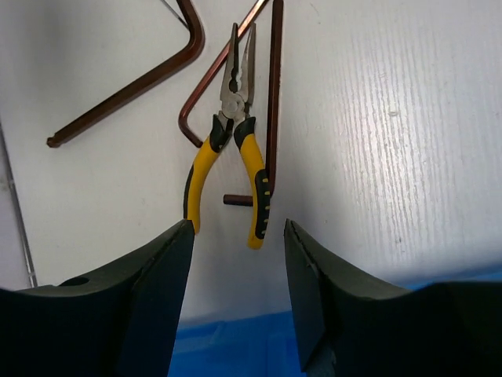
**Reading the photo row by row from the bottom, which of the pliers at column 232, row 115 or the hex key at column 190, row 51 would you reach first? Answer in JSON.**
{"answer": "the pliers"}

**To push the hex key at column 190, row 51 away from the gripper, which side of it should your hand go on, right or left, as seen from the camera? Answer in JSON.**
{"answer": "right"}

